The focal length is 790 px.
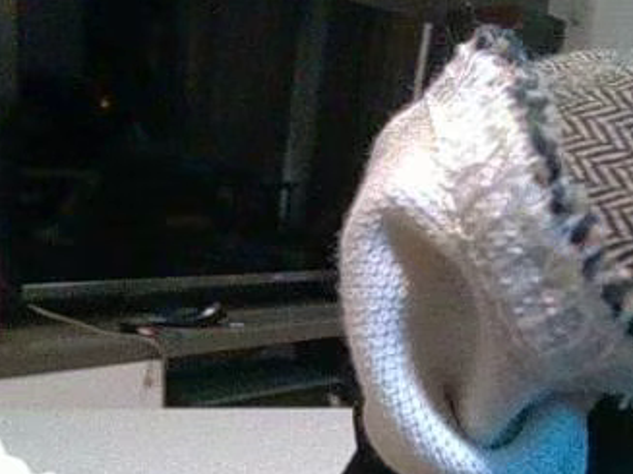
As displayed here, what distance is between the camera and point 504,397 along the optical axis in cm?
5.3

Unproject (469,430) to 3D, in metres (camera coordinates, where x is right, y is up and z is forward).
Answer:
(0.011, -0.014, 0.055)

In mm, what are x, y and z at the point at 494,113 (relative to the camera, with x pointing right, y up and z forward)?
(14, 9, 60)

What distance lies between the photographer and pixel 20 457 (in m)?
0.696

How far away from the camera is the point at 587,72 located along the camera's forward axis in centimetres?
6.0

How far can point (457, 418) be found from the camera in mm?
56

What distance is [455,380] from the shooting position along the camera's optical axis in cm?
5.6

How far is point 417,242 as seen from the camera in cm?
5.7

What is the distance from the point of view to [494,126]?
5.9 cm

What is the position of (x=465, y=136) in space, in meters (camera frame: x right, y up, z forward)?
(0.011, 0.008, 0.060)

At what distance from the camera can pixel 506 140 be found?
5.8 centimetres

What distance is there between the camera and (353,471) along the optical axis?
0.067 metres
